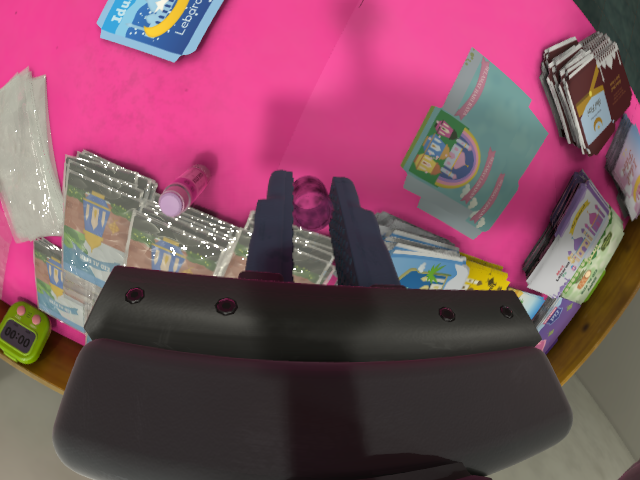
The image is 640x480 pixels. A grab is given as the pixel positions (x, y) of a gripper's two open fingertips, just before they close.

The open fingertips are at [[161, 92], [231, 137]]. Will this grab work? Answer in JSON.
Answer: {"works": false, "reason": "misses"}

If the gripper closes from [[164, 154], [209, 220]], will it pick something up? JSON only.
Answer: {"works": true}

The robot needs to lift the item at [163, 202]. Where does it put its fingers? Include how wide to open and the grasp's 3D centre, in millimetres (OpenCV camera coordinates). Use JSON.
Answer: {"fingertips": [[166, 166], [206, 210]], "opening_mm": 42, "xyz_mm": [-90, -35, 188]}

